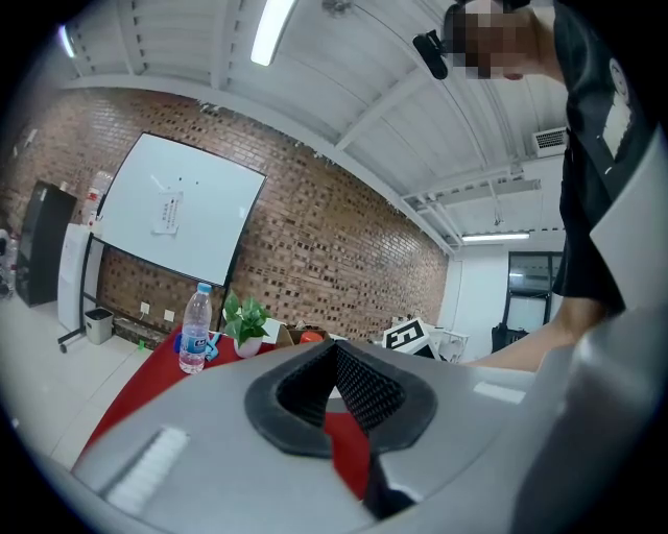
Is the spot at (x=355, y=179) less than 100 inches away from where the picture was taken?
Yep.
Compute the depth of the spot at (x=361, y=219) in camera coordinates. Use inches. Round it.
About 77 inches.
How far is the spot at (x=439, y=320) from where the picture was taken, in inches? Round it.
About 126 inches.
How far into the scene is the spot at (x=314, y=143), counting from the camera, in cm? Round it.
About 158 centimetres.
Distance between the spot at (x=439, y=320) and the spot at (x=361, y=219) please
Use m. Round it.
About 3.13 metres.
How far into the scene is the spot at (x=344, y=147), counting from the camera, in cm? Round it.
About 173 centimetres.
